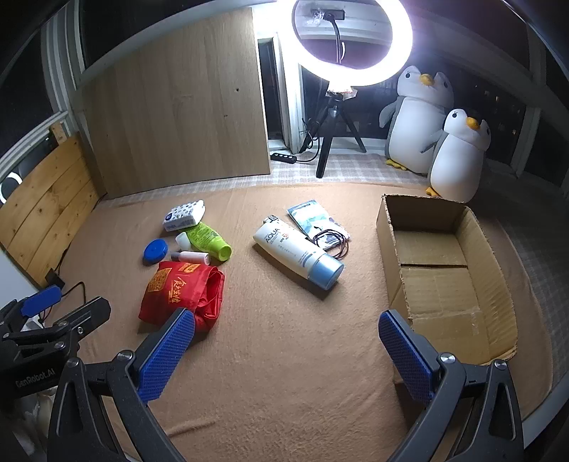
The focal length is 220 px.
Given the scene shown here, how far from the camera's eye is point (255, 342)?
25.0cm

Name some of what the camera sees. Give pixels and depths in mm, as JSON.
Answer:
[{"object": "tripod", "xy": [333, 117], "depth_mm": 408}, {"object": "folded red bag", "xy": [181, 288], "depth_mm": 256}, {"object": "blue cap", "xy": [325, 271], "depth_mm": 274}, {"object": "tissue pack", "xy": [184, 215], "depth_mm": 367}, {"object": "blue round lid", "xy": [155, 250], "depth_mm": 351}, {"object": "open cardboard box", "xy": [444, 269], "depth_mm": 275}]

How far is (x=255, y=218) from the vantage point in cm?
39.5

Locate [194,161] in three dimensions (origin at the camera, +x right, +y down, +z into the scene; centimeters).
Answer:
(-22.4, -20.9, 48.0)

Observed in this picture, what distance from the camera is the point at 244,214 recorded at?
405mm

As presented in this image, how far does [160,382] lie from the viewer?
0.222 feet

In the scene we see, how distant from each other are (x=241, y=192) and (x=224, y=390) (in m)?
0.37

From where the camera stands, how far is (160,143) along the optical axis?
446 millimetres

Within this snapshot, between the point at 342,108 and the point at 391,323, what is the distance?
1.542ft

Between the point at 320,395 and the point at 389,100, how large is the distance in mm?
641

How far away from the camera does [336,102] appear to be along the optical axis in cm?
39.6

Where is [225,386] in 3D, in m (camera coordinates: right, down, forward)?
(-0.071, 0.165, 0.213)

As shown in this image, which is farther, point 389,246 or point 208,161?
point 208,161

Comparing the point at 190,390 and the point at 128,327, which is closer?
the point at 190,390

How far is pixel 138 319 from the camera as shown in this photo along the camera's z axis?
276 millimetres

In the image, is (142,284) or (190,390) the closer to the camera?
(190,390)

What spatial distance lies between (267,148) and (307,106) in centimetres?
16.9

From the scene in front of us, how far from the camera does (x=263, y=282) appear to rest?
30.6 cm
